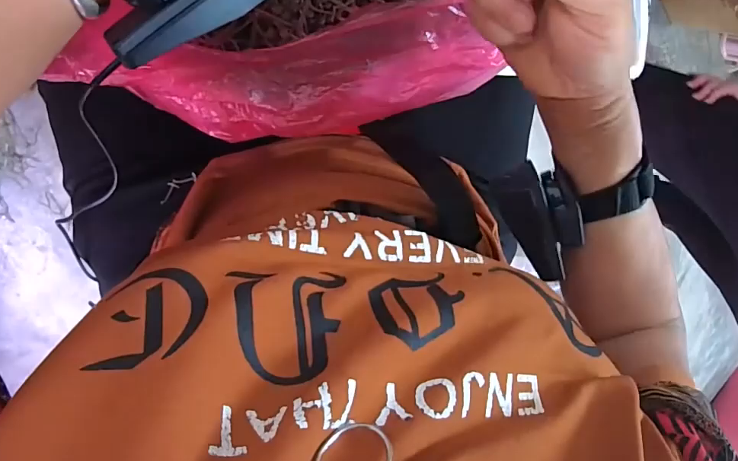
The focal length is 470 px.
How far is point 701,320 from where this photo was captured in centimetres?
196.3

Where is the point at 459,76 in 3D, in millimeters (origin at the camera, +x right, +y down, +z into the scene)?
(55, -89, 263)

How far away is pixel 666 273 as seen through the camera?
26.4 cm

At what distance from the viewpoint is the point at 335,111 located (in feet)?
0.860

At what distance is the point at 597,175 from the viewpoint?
23.6 centimetres

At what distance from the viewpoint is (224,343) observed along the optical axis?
0.516ft

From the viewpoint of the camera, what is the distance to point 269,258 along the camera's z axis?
0.208 m

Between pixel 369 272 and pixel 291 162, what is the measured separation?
0.146 metres

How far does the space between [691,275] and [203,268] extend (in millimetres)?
2218

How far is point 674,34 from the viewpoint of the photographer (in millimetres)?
1170

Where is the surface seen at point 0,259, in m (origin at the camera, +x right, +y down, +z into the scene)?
(-0.801, 0.090, 0.796)

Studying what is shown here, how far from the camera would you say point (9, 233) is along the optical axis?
2.582 feet

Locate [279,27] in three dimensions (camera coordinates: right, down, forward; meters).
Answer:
(-0.054, -0.125, 0.267)

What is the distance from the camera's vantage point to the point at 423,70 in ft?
0.860
